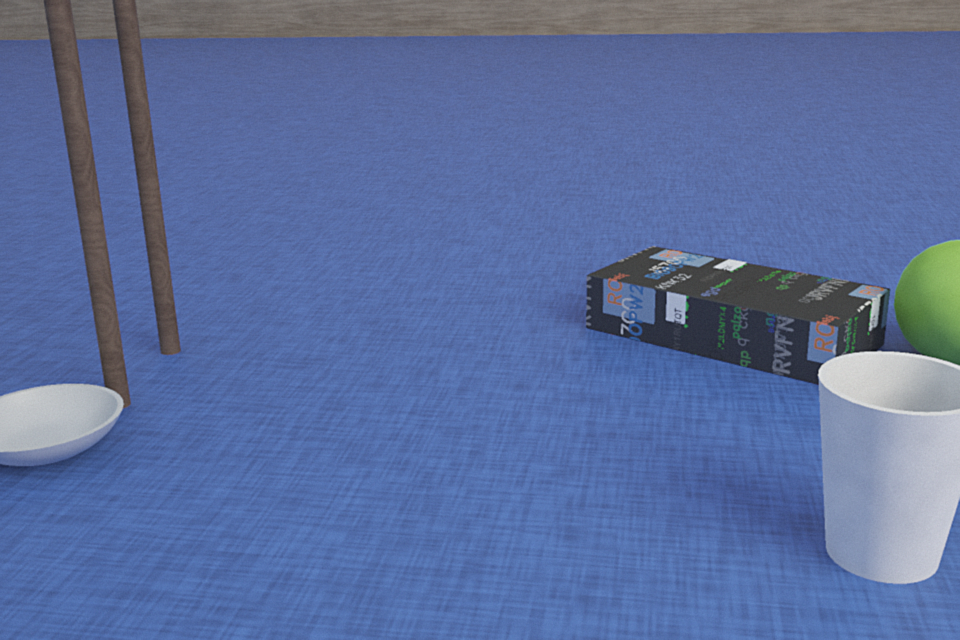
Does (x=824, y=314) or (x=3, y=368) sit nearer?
(x=824, y=314)

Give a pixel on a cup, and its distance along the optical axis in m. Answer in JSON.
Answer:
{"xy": [889, 462], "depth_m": 0.418}

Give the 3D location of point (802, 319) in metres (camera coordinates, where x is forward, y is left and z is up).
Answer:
(0.633, -0.195, 0.000)

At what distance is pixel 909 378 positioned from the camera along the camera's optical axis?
464 millimetres

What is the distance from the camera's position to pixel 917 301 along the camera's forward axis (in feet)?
2.100

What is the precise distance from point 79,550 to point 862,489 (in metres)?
0.348

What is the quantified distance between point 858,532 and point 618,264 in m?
0.338

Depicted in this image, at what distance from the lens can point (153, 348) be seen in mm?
725

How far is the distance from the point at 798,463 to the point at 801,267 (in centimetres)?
35.6

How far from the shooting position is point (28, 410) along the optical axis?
0.605m

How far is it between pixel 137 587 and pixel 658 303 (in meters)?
0.383

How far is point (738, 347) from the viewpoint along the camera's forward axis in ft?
2.186

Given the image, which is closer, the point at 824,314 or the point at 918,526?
the point at 918,526

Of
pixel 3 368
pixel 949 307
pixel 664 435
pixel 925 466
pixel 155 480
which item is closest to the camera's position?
pixel 925 466

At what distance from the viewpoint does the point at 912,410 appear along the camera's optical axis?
1.528 ft

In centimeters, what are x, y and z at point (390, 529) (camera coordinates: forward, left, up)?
(49.3, 4.2, -9.9)

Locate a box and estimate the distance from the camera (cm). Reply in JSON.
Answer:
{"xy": [736, 311], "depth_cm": 66.0}

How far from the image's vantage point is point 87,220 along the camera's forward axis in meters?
0.590

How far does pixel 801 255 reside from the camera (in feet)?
2.945
